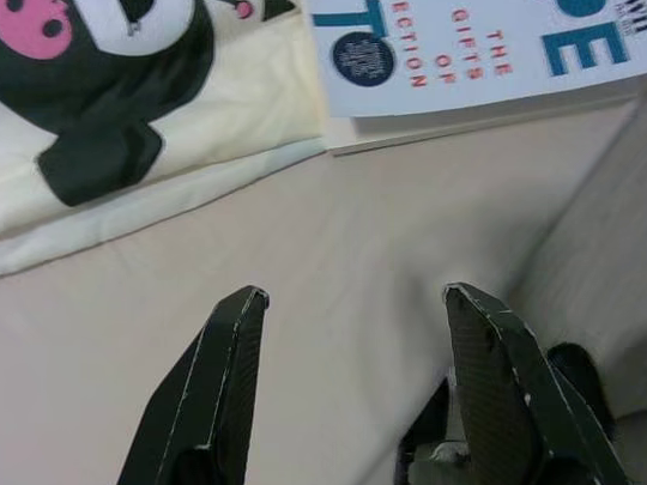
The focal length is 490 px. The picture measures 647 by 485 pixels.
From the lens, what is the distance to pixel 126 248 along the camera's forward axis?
0.329 metres

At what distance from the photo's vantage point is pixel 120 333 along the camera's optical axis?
0.323m

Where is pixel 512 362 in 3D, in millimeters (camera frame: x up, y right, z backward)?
(-19, 30, -78)

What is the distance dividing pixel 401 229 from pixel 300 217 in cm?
6.8

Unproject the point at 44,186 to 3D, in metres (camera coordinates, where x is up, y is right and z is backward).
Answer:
(0.035, -0.171, -0.299)

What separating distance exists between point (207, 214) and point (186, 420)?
26.9 centimetres

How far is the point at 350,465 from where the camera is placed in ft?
0.998

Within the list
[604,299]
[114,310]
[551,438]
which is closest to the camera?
[551,438]

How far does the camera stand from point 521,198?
12.68 inches

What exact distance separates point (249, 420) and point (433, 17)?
261mm

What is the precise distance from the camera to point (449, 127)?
317mm

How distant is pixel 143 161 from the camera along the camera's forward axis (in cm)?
30.0

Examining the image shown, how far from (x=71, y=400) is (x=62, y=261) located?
0.305 feet

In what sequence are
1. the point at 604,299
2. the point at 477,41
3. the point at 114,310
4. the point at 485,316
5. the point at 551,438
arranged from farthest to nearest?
the point at 604,299, the point at 114,310, the point at 477,41, the point at 485,316, the point at 551,438

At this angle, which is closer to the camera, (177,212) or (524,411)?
(524,411)

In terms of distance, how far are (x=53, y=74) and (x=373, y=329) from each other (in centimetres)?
25.1

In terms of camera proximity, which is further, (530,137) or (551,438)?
(530,137)

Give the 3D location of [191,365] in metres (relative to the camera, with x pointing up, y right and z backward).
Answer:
(-0.020, -0.021, -0.079)

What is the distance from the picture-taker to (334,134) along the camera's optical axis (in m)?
0.313

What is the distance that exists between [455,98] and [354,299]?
13.7cm

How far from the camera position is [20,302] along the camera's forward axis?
32.8 centimetres

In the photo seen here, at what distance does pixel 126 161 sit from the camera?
29.7cm
